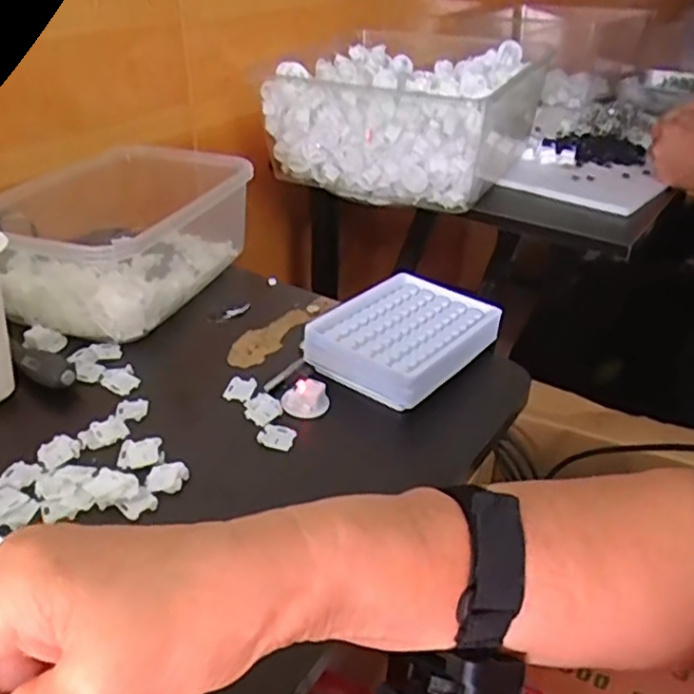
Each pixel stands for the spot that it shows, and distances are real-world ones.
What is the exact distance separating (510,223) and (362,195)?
178 mm

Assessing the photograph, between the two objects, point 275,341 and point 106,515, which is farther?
point 275,341

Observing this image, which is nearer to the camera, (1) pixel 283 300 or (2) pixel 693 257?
(1) pixel 283 300

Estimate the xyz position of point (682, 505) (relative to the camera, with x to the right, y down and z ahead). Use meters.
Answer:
(0.145, 0.069, 0.295)

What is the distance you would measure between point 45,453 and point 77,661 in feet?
0.873

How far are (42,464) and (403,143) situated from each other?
51.1 cm

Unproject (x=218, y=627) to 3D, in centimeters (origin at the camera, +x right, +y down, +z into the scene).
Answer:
(-3.9, 8.6, 20.8)

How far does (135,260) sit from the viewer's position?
668 millimetres

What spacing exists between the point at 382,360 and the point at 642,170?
2.100 feet

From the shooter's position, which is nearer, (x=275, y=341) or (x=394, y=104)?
(x=275, y=341)

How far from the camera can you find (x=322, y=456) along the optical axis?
45.4cm

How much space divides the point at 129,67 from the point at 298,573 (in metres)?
0.693

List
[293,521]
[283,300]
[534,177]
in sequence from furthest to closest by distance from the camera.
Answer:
1. [534,177]
2. [283,300]
3. [293,521]

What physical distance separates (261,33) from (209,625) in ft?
2.761

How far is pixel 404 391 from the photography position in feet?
1.507

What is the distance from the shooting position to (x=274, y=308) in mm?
594

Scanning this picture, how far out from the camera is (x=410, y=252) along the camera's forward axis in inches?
41.08

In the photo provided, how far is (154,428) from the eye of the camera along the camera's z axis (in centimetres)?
45.9

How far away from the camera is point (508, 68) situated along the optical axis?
82.5 cm

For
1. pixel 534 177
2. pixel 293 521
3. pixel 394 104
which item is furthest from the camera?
pixel 534 177

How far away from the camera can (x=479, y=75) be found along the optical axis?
81.8 cm

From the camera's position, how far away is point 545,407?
2.577 feet

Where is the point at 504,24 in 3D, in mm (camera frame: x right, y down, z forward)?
(310, -636, 1340)
